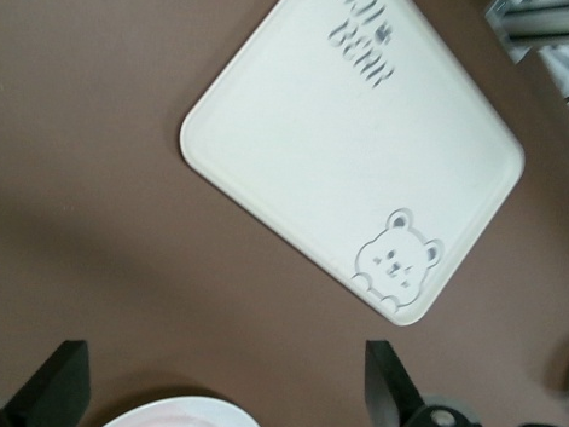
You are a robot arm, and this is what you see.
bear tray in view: True.
